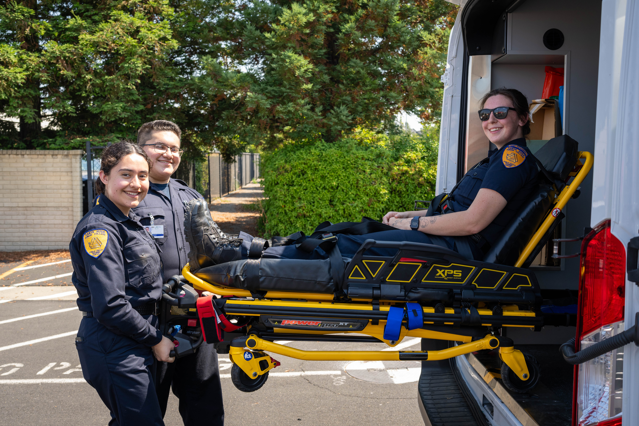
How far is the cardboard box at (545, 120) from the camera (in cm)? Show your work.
Edges: (545, 98), (545, 139)
Actual size ≈ 33.2 cm
Size in the image = 139 − 98 = 41 px
Focal length ≈ 470 px
Distance from the camera = focal length × actual size ÷ size in the image = 470 × 33.2 ÷ 41 = 380.6 cm
